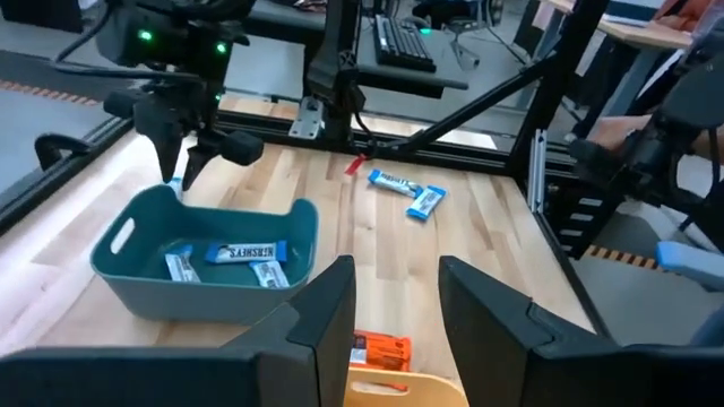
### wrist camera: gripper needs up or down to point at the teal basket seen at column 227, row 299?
down

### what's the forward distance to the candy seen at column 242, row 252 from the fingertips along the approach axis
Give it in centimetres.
30.1 cm

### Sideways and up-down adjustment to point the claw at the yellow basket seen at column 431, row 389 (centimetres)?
right 4.2 cm and down 17.9 cm

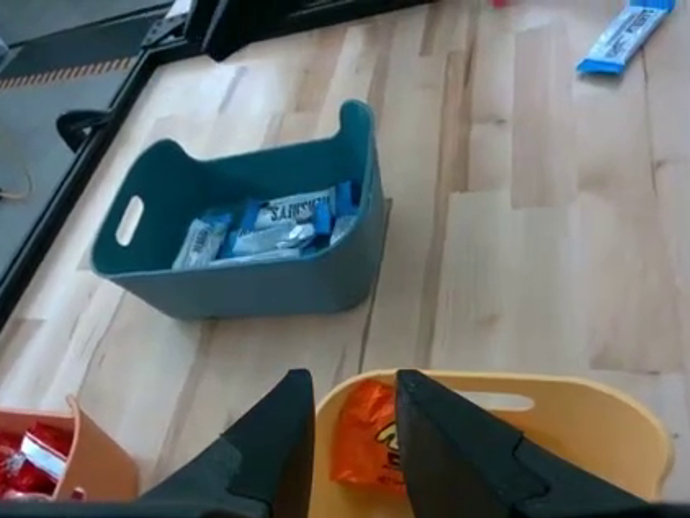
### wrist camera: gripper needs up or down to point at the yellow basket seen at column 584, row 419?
down

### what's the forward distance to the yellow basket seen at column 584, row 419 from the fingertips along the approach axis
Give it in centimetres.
9.7 cm

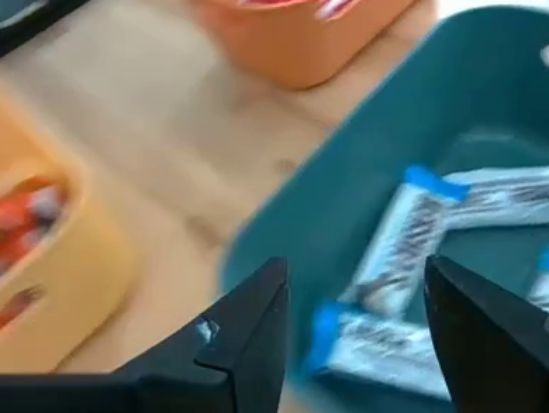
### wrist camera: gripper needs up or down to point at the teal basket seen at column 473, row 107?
up

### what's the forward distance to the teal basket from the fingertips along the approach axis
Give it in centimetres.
16.9 cm

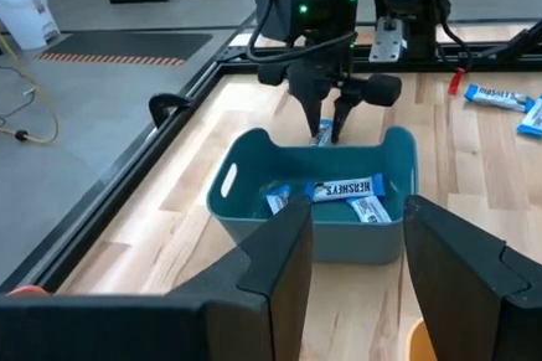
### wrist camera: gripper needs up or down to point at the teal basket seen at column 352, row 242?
down

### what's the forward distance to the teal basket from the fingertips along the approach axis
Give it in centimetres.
21.8 cm

